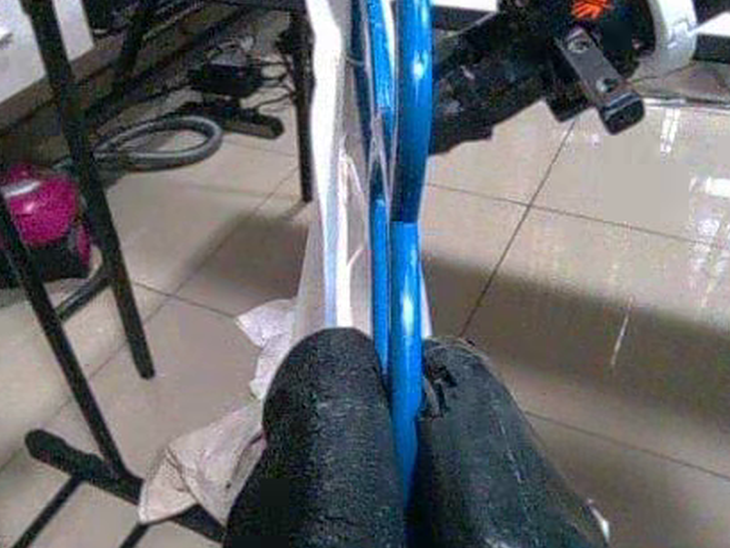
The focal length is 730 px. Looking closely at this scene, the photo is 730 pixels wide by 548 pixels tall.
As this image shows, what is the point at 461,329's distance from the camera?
48.62 inches

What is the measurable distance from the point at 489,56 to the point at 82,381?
754mm

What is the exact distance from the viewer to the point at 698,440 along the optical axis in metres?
1.048

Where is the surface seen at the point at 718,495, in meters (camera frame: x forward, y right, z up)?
(0.983, 0.474, -0.299)

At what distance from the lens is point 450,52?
0.899ft

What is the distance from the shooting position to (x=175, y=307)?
1266mm

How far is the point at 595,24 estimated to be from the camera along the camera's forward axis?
0.808ft

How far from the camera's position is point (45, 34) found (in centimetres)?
80.0

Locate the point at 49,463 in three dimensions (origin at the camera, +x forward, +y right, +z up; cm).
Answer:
(102.4, -46.4, -27.8)

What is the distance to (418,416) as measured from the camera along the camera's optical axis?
0.075 metres

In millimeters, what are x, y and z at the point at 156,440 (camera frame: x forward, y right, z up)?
(1063, -315, -251)

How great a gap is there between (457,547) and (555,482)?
0.040 ft

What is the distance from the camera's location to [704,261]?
132.4 centimetres

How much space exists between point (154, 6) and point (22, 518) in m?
0.705

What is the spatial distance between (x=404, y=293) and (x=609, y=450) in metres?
1.054

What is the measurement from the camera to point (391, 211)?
82 mm

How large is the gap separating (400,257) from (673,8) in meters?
0.198

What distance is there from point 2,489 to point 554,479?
110.5 centimetres
